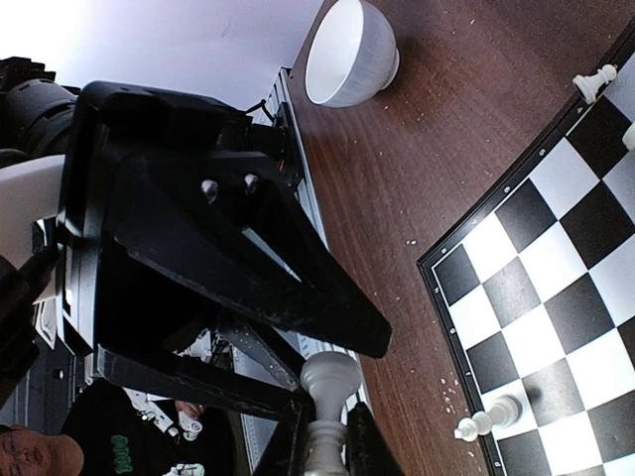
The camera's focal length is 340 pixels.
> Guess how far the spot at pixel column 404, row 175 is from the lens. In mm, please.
292 millimeters
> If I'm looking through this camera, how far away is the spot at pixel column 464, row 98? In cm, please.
22.8 centimeters
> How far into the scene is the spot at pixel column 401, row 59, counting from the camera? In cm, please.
30.1 centimeters
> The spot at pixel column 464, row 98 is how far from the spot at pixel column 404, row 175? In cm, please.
8.9 centimeters
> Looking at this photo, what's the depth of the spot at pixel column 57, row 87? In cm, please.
12.1 centimeters
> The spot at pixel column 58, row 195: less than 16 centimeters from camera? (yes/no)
yes
